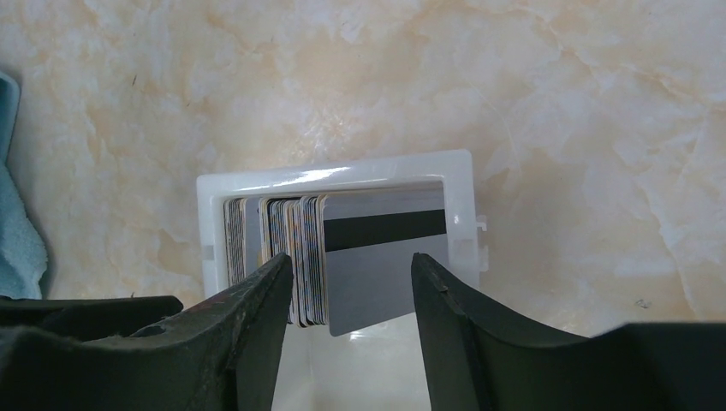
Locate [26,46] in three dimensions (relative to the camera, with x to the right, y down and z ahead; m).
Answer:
(-0.290, -0.139, 0.316)

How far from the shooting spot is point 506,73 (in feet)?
0.640

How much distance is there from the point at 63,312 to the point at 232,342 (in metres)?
0.176

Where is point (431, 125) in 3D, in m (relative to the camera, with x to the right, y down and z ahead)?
(0.039, -0.046, 0.209)

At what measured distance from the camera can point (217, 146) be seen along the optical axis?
25.6 cm

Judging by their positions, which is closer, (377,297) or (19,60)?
(377,297)

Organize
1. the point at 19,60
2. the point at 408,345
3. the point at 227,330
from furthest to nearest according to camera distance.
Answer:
the point at 19,60 → the point at 408,345 → the point at 227,330

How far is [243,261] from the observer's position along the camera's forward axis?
0.164 metres

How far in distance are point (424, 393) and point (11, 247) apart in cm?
35.2

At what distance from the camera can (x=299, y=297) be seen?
0.511 feet

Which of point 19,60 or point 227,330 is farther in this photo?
point 19,60

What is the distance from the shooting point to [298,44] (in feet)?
0.765

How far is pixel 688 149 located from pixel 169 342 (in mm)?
221

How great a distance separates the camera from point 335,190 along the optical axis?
0.148 meters

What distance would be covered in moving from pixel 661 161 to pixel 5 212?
467 millimetres

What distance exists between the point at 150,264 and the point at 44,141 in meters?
0.153

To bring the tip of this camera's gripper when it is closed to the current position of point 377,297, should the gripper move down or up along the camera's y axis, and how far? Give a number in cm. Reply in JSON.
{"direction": "down", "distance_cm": 1.9}

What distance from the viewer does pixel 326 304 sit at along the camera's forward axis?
0.151m

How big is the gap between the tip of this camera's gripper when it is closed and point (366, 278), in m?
0.016

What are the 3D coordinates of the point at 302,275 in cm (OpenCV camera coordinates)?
(-2.5, 2.8, 15.5)

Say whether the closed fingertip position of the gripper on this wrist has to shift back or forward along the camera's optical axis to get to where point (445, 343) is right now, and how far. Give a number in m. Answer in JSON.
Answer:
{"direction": "back", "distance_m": 0.057}

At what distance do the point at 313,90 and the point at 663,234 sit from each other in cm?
20.3

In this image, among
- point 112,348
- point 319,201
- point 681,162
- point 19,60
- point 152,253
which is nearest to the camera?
point 112,348

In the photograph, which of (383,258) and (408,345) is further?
(408,345)

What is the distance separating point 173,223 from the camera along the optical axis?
0.271 m

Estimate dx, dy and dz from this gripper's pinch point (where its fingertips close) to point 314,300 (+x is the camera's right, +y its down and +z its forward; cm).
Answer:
(-1.6, 1.8, 0.5)

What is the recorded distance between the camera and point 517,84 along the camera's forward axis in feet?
0.635
